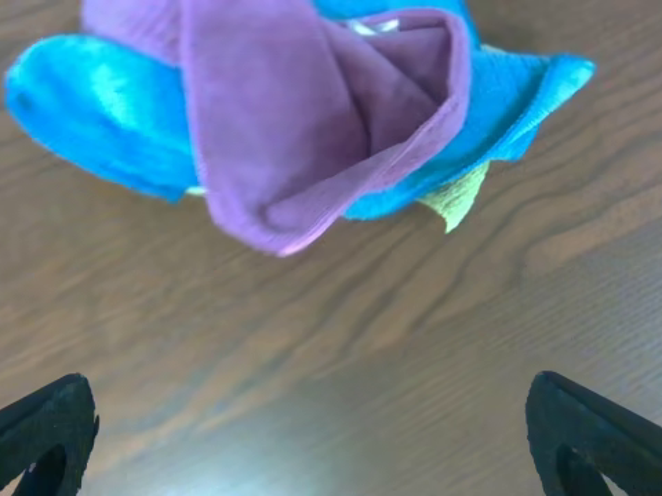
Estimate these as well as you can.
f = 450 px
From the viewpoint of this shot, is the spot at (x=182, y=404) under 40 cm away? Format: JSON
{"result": true}
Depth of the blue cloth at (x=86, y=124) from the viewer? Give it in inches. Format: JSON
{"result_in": 9.5}
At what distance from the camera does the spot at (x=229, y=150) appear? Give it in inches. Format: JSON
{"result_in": 9.1}
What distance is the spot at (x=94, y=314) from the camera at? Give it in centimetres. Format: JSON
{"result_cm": 26.9}
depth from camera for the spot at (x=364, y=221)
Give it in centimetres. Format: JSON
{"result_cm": 28.3}
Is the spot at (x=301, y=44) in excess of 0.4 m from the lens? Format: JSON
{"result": false}
